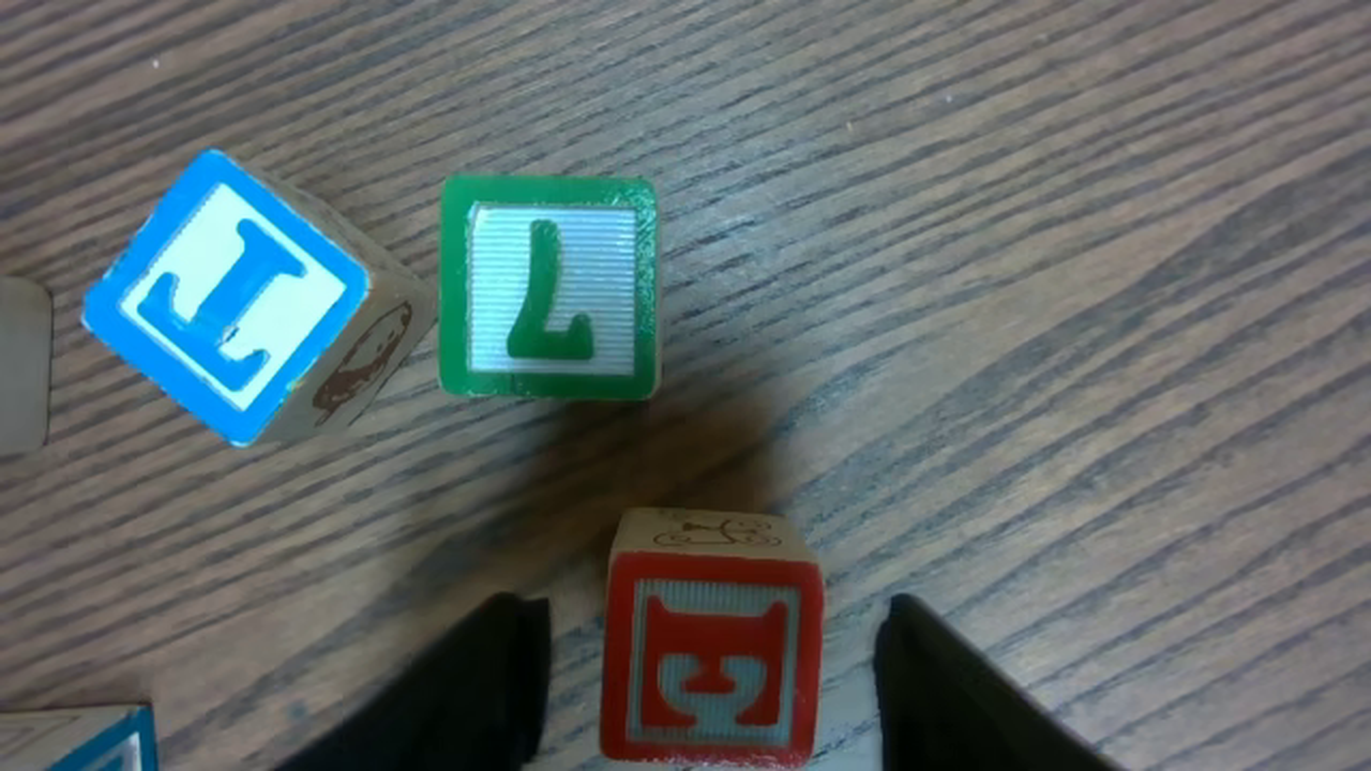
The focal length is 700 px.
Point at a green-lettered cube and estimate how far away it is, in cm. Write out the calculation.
Position in the image: (549, 236)
Edge pixels: (440, 286), (656, 290)
Size in pixels = sqrt((656 - 440)**2 + (290 - 286)**2) = 216 px
Real size ~ 2.9 cm
Distance from the camera = focal length * real size / size in pixels = 700 * 2.9 / 216 = 9.4 cm
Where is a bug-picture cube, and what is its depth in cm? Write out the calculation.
Position in the image: (716, 579)
Edge pixels: (607, 632), (821, 645)
Size in pixels = sqrt((821 - 607)**2 + (645 - 632)**2) = 214 px
Real size ~ 2.9 cm
Distance from the camera = focal length * real size / size in pixels = 700 * 2.9 / 214 = 9.5 cm
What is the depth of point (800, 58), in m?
0.124
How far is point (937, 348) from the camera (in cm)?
12.5
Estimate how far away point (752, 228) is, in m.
0.124
